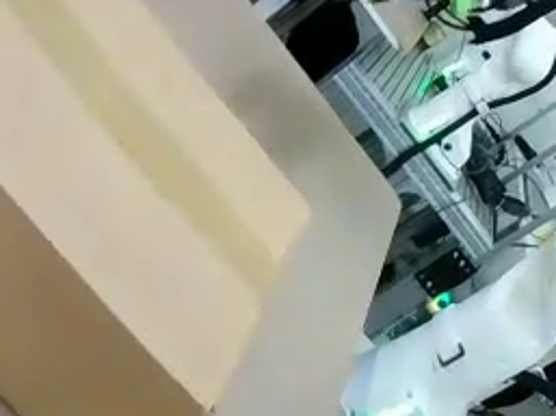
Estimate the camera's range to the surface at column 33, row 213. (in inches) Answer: The surface at column 33, row 213 sits about 14.1 inches away.
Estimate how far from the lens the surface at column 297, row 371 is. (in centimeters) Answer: Its depth is about 65.7 centimeters.
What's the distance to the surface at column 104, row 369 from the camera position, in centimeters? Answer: Estimated at 38.3 centimeters.
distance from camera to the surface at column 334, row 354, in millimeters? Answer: The depth is 718 millimeters.
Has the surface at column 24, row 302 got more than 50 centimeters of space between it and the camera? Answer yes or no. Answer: no
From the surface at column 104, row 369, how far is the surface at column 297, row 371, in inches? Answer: I'd say 11.8 inches.
